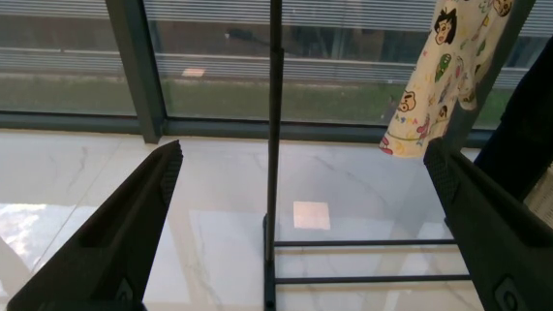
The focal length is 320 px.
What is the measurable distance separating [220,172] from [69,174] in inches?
24.12

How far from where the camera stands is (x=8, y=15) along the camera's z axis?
1257 millimetres

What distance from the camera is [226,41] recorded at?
1334 mm

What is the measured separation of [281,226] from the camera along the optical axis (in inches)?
44.68

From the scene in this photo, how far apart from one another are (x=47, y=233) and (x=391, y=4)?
58.81 inches

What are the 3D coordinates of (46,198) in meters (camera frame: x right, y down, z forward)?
(-0.871, 0.162, 1.200)

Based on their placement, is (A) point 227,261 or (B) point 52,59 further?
(B) point 52,59

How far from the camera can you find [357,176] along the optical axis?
1.338m

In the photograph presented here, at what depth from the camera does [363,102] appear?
150.3 cm

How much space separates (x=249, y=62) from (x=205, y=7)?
27.7 centimetres

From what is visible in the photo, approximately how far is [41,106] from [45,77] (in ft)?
0.556

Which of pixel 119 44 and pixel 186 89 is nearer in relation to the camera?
pixel 119 44

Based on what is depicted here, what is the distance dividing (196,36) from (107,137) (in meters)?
0.631

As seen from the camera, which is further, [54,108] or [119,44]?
[54,108]

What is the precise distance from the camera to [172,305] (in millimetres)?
907

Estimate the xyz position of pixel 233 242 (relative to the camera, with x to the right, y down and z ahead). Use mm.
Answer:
(-143, 296, 1078)

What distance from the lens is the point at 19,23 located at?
4.188 feet

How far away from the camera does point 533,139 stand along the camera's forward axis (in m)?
0.684

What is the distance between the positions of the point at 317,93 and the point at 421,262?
82.3 cm

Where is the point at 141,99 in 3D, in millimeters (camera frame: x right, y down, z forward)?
(-549, -229, 1306)

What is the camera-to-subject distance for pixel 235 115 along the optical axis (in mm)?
1560
